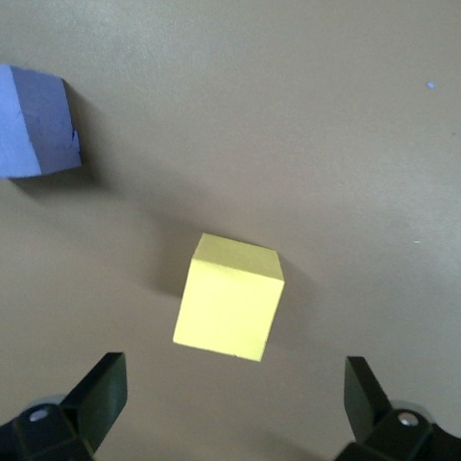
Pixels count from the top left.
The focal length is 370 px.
To give the yellow block located at (235, 279) more sideways clearance from the blue block located at (10, 117), which way should the yellow block located at (235, 279) be slid in the image, right or left? -> Right.
Which half, top or bottom, does the blue block located at (10, 117) occupy after the frame is given a three-quarter turn anticlockwise? -> Top.
